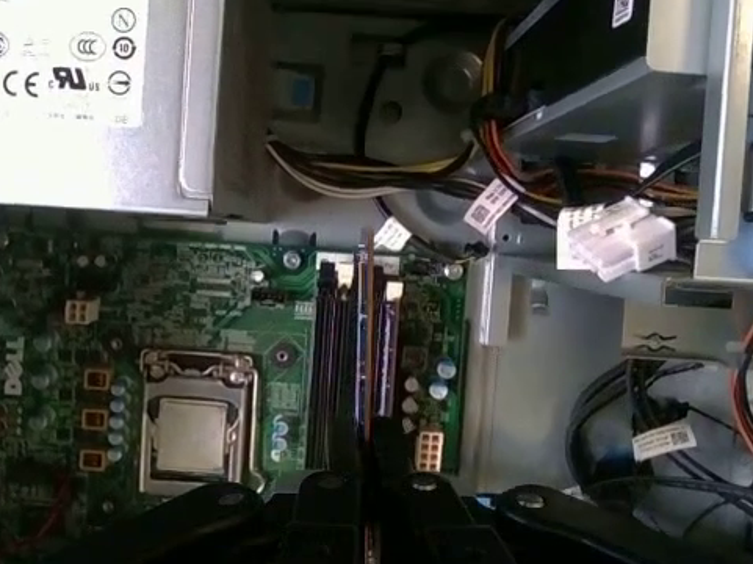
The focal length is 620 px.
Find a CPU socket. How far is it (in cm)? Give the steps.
Location: (201, 394)
Edge pixels: (143, 423), (255, 423)
Apparent size = 255 - 143 = 112 px
True size: about 5.0 cm
Depth = focal length * true size / apparent size = 620 * 5.0 / 112 = 27.7 cm
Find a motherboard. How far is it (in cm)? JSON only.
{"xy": [115, 373], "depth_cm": 27.9}
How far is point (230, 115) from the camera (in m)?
0.155
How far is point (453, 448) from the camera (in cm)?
28.3
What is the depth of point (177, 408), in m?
0.275
